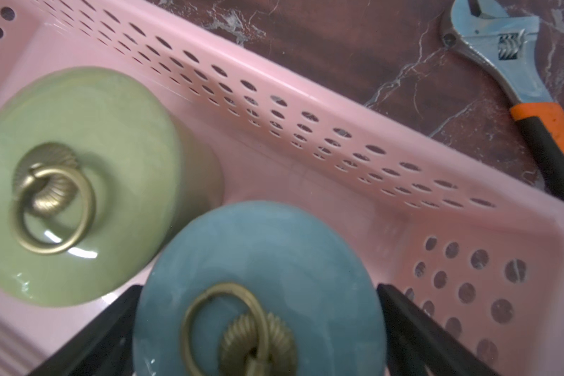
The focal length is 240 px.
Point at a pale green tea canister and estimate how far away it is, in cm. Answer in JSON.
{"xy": [92, 174], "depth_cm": 7.4}
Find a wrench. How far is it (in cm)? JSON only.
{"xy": [494, 38], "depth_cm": 16.0}
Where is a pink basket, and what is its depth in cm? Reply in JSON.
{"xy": [491, 253], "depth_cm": 10.0}
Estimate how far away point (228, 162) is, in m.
0.167
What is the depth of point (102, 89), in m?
0.085
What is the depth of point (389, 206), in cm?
15.6
